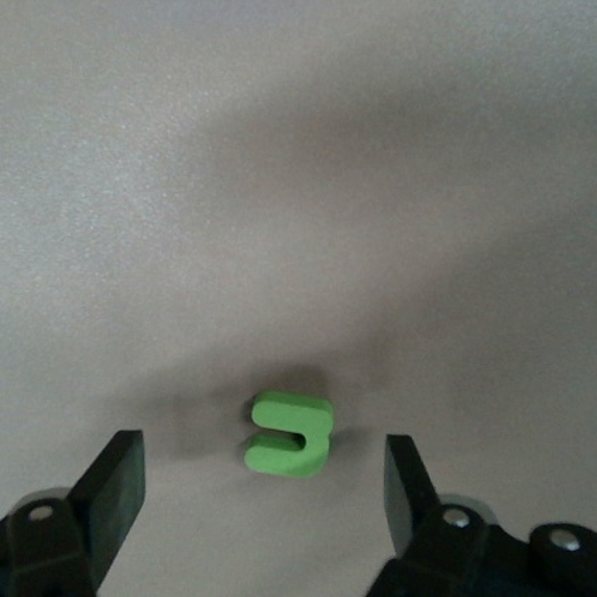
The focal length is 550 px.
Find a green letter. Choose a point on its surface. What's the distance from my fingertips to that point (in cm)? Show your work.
Where the fingertips would meet: pixel (263, 471), depth ≈ 16.4 cm
Green letter: pixel (291, 433), depth ≈ 16.7 cm
Forward = object depth - fingertip depth = 16.7 - 16.4 = 0.3 cm
Right of the fingertips ≈ 0.8 cm
Down from the fingertips ≈ -1.0 cm
Distance = √(forward² + right² + down²) = √(0.3² + 0.8² + (-1.0)²) = 1.3 cm
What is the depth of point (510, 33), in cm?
14.4
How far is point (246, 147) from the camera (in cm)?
15.1
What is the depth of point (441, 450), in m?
0.17
